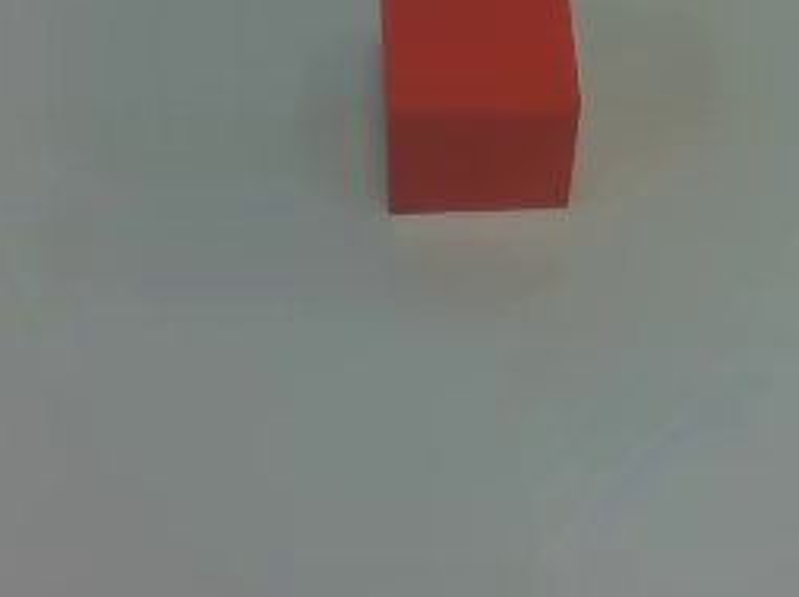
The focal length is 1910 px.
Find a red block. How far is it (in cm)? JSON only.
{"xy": [478, 30], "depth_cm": 38.6}
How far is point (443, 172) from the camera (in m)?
0.396
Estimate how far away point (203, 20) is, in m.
0.440
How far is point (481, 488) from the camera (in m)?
0.374
